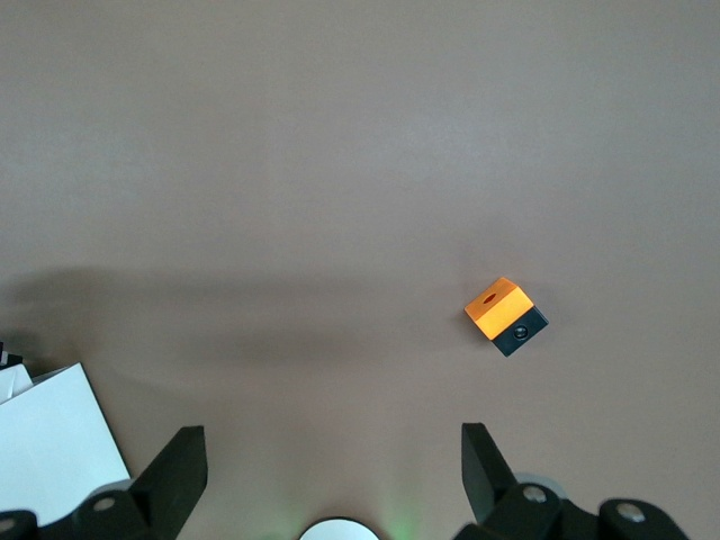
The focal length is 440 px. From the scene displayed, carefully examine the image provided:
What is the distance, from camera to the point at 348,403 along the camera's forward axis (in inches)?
26.18

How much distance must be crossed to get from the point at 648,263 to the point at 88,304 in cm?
82.4

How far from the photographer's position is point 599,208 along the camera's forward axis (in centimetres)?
60.0

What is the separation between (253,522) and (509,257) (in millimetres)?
586

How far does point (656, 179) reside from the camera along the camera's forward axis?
1.938 feet

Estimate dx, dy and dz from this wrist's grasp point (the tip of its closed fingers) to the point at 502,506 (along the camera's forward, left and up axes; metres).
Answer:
(-0.061, -0.044, 0.004)

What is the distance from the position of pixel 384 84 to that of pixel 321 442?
536mm

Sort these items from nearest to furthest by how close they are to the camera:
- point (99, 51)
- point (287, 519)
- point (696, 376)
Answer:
1. point (99, 51)
2. point (696, 376)
3. point (287, 519)

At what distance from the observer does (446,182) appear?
0.604 meters

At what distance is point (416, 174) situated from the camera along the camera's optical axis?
604 millimetres

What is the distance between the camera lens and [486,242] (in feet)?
2.018

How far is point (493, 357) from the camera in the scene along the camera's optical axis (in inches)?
25.30

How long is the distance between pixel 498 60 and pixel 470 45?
0.042 metres

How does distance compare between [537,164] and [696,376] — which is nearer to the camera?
[537,164]

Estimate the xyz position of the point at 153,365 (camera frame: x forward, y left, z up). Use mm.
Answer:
(667, 322, -144)

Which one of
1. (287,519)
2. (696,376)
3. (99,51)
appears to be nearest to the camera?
(99,51)

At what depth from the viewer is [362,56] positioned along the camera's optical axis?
581 millimetres

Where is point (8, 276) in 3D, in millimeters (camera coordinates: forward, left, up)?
(652, 536, -7)

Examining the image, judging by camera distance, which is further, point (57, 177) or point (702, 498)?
point (702, 498)

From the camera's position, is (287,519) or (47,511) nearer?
(47,511)

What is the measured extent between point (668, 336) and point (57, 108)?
3.063 feet

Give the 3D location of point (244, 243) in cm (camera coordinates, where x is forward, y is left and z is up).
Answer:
(63.1, 17.1, 4.1)

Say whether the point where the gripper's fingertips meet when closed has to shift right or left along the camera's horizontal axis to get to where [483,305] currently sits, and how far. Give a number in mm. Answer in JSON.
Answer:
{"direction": "right", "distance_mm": 174}

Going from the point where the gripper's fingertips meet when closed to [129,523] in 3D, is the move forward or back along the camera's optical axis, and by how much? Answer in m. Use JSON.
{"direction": "back", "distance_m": 0.067}

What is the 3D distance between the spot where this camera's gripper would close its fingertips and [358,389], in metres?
0.511

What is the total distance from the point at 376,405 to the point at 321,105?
44.4 cm

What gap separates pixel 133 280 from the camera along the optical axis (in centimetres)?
64.6
